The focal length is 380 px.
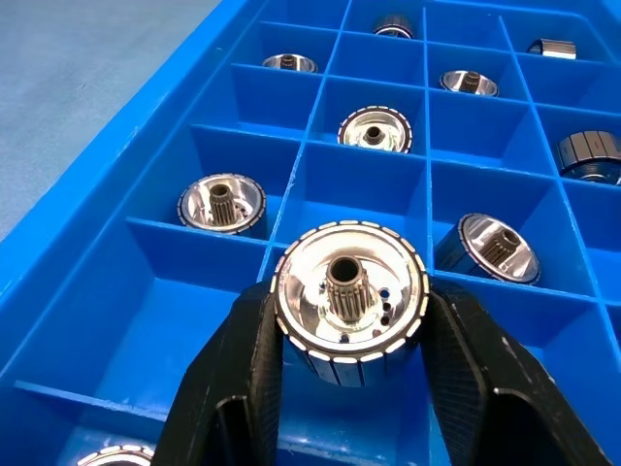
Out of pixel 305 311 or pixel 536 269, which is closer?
pixel 305 311

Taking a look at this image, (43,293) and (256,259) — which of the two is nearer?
(43,293)

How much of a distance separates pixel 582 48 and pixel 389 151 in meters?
0.186

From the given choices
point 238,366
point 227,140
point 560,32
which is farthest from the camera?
point 560,32

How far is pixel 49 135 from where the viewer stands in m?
0.221

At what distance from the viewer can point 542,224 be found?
0.155 meters

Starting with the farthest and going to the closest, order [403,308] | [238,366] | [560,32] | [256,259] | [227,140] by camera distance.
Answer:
[560,32]
[227,140]
[256,259]
[403,308]
[238,366]

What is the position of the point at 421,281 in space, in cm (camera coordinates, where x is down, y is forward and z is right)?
(1.1, 9.1, 2.7)

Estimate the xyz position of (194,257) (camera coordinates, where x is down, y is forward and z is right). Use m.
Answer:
(0.008, 0.136, -0.041)

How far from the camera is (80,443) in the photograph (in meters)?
0.111

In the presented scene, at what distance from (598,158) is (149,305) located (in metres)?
0.199

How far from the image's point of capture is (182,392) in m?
0.065

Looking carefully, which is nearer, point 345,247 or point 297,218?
point 345,247

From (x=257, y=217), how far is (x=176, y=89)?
0.196ft

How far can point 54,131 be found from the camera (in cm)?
22.4

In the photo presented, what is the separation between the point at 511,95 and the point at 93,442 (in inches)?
9.59

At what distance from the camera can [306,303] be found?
9.6cm

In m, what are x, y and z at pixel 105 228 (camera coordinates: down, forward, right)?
(-0.002, 0.116, -0.063)

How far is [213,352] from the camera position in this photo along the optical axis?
71 millimetres

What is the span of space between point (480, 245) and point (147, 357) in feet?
0.415

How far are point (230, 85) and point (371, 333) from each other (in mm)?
157

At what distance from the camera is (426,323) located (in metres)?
0.092

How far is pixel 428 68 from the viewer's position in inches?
8.82
